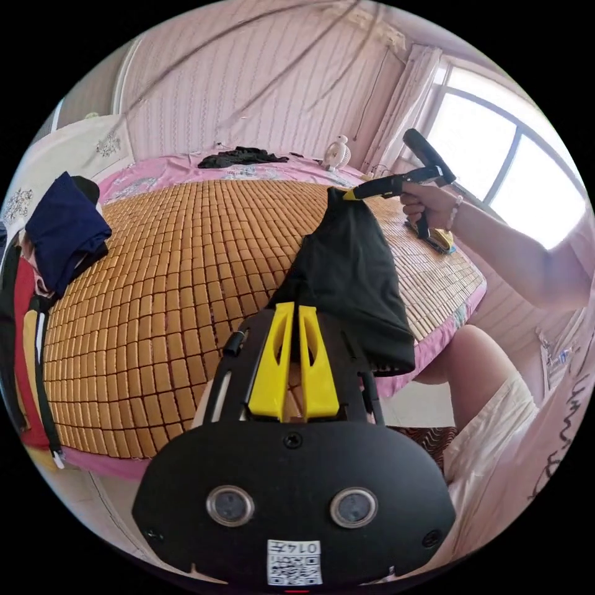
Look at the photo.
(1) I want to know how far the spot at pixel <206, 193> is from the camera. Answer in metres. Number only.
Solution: 0.525
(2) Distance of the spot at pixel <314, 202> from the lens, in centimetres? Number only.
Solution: 63.8
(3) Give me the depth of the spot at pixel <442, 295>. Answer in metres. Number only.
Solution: 0.467
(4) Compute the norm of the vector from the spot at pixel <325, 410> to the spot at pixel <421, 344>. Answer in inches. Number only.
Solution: 14.8
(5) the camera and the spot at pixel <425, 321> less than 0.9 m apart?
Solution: yep
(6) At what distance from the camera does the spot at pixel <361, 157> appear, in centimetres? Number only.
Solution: 174.0
